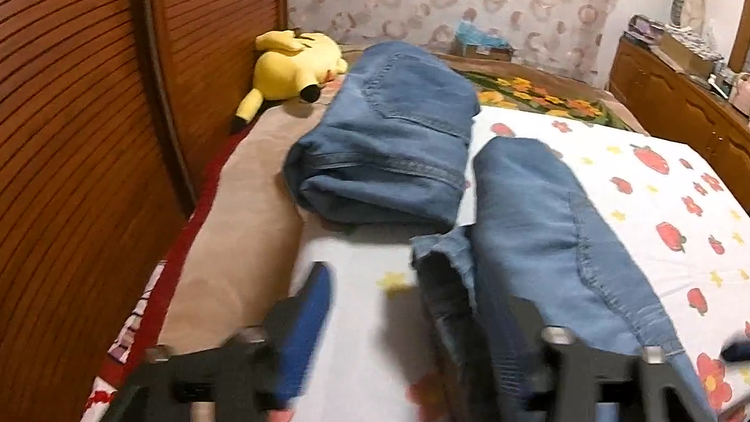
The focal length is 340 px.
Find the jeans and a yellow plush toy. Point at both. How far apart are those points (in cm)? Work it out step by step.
Jeans: at (387, 153), depth: about 26.8 cm
Yellow plush toy: at (295, 64), depth: about 82.7 cm
Gap across the image: about 40.3 cm
Depth gap = 82.7 - 26.8 = 55.9 cm
Straight-line distance = sqrt(gap across the image^2 + depth gap^2) = sqrt(40.3^2 + 55.9^2) = 68.9 cm
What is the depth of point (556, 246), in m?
0.160
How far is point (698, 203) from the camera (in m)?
0.365
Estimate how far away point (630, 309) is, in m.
0.134
